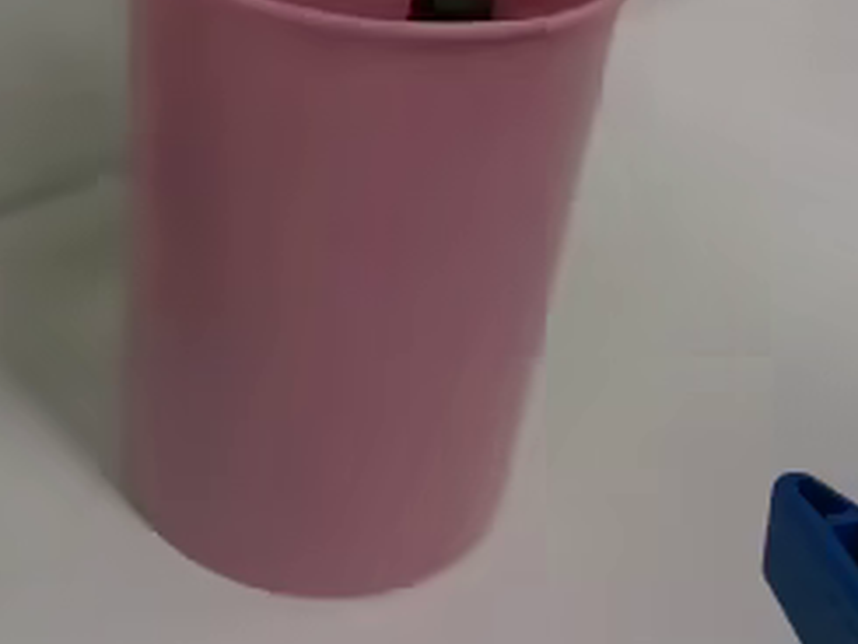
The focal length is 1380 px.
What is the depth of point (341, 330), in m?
0.419
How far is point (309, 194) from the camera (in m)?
0.395
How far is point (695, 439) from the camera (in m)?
0.557
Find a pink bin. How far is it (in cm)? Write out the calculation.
Pixel: (344, 267)
Edges: (134, 218), (565, 218)
Span in pixels = 565 - 134 = 431 px
Physical span ~ 13.8 cm
Depth = focal length * physical span / span in pixels = 1380 * 13.8 / 431 = 44.2 cm
